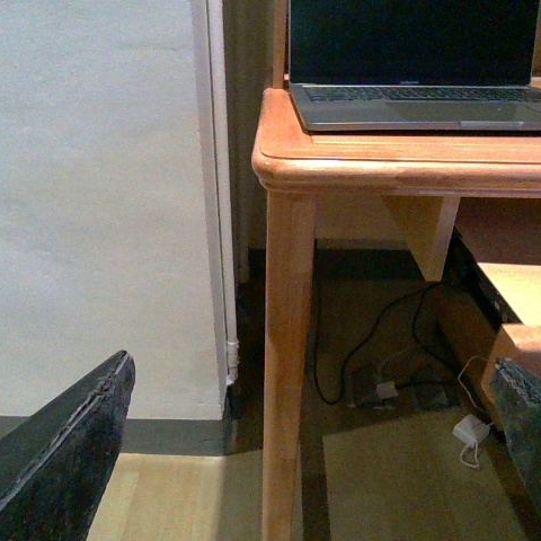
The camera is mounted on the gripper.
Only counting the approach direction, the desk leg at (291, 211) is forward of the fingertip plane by 23.8 cm.
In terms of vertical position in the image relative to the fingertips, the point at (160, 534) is further down.
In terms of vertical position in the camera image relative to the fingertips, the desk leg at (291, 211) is further up.
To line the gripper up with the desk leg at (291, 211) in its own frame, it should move 0.6 cm right and 5.6 cm down.
